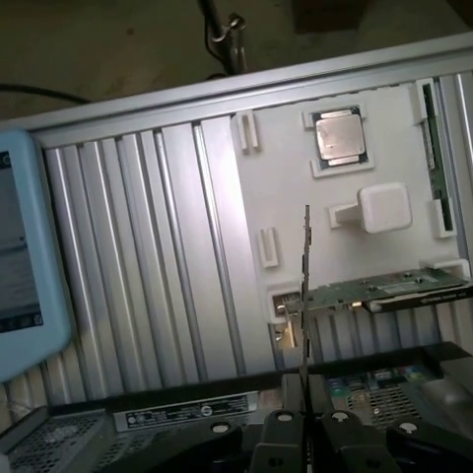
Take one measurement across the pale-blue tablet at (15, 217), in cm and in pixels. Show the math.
True size ≈ 22.4 cm
Edges: (15, 131), (15, 375)
Size in the image = 375 - 131 = 244 px
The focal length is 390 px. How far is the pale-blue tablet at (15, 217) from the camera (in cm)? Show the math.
Depth = focal length · true size / size in the image = 390 · 22.4 / 244 = 35.8 cm
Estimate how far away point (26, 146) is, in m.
0.350
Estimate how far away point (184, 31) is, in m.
1.219
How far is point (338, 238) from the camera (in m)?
0.374
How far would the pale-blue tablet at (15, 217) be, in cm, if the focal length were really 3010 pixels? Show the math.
Depth = focal length · true size / size in the image = 3010 · 22.4 / 244 = 276.3 cm
